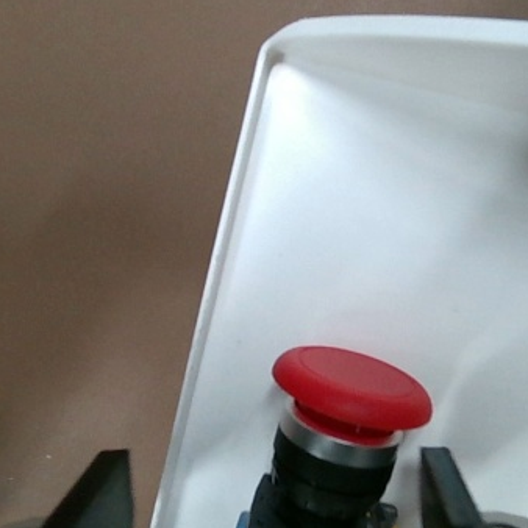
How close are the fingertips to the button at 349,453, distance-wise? ~3.4 centimeters
